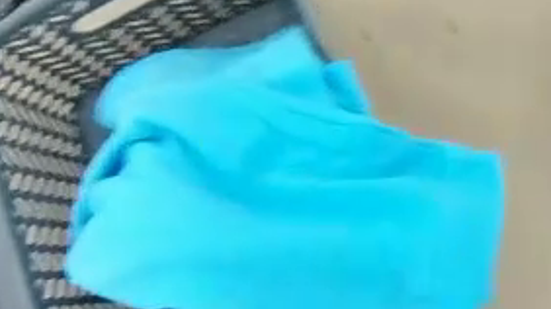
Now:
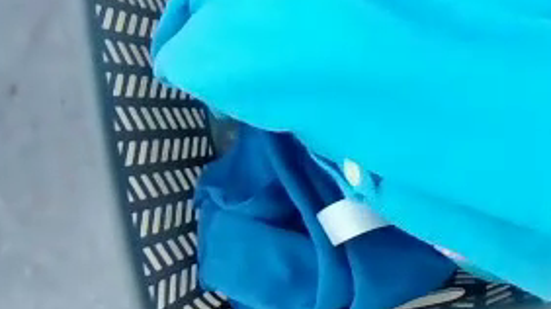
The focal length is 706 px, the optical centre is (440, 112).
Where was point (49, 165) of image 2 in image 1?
out of view
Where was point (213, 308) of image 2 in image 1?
out of view
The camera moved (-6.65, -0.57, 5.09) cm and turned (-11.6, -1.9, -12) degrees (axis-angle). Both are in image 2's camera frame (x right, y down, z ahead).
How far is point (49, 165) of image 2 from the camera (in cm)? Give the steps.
Match in image 1: out of view, so can't triangulate
Estimated depth ≈ 136.4 cm
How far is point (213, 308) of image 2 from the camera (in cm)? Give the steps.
Match in image 1: out of view, so can't triangulate
Estimated depth ≈ 36.6 cm
